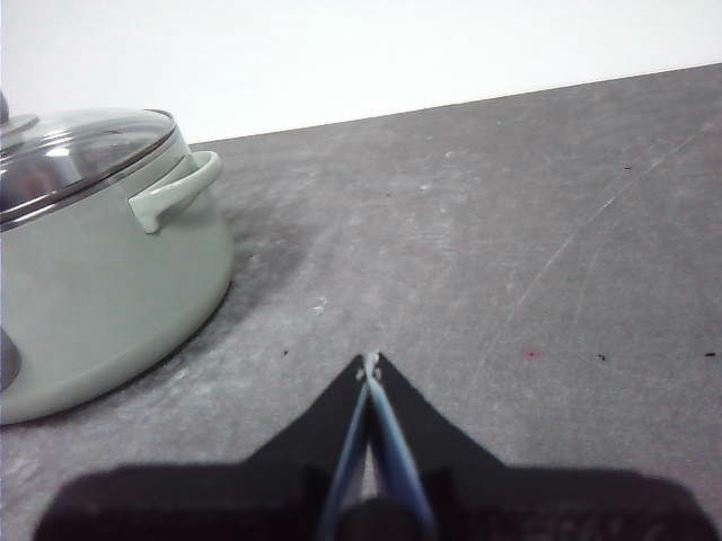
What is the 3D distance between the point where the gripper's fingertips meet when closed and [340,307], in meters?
0.242

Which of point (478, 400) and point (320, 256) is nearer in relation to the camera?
point (478, 400)

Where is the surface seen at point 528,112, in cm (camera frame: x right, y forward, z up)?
(19.8, 63.9, 19.7)

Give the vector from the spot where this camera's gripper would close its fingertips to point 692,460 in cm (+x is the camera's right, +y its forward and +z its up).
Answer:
(14.1, 8.9, -5.8)

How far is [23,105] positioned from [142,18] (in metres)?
0.298

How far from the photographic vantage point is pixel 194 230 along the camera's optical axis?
34.8 cm

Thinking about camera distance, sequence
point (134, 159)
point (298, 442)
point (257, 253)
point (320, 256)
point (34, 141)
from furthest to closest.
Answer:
1. point (257, 253)
2. point (320, 256)
3. point (34, 141)
4. point (134, 159)
5. point (298, 442)

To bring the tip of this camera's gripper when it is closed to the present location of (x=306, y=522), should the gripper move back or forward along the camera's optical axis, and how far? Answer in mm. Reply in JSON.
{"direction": "back", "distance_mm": 78}

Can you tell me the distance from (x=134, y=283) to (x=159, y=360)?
0.214ft

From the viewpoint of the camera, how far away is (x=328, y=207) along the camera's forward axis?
0.529 m

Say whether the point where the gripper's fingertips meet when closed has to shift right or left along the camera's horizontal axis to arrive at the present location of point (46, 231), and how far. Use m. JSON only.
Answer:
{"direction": "left", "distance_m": 0.173}

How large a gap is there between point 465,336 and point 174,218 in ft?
0.658

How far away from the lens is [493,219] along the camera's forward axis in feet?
1.428

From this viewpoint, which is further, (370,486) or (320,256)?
(320,256)

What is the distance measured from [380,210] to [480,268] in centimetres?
15.1

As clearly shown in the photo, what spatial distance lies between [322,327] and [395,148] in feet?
1.119

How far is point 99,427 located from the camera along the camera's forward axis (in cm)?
32.0

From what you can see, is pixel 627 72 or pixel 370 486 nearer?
pixel 370 486

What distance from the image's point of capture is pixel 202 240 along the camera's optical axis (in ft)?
1.172

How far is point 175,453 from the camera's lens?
28.9cm

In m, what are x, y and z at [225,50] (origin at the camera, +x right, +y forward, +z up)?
(-0.215, 0.757, 0.325)

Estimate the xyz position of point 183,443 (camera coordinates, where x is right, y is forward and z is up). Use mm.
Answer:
(-107, 294, -101)

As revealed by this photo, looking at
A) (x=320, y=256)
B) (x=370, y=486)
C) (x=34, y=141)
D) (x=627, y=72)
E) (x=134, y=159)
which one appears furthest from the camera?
(x=627, y=72)

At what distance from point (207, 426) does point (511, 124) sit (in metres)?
0.492

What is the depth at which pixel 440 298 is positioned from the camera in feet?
1.175

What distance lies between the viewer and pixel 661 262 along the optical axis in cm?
34.0

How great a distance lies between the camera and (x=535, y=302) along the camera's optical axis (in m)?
0.332
